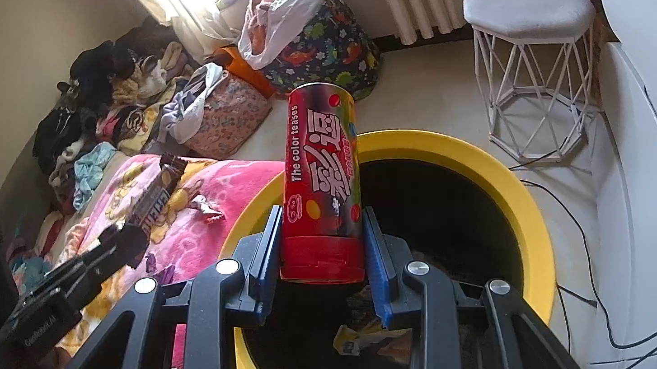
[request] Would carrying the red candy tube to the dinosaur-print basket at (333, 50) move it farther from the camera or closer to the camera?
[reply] farther
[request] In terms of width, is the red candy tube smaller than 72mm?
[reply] yep
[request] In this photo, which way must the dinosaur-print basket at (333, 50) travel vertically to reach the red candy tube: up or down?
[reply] down
